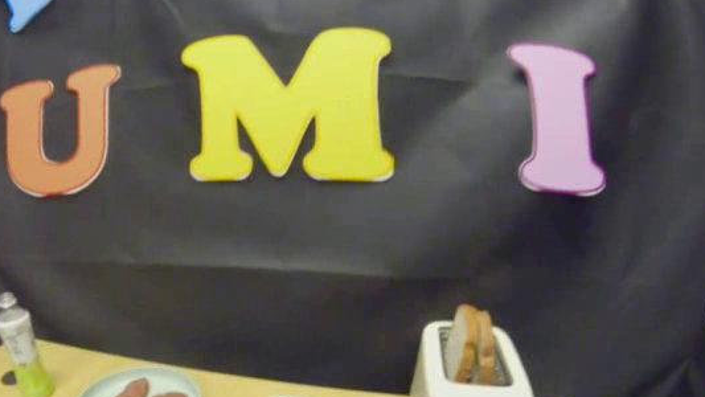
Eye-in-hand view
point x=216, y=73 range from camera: 67 centimetres.
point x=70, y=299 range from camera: 74 centimetres.
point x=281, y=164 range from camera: 69 centimetres.
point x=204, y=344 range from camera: 74 centimetres.
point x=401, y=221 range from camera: 69 centimetres.
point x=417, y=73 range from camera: 66 centimetres.
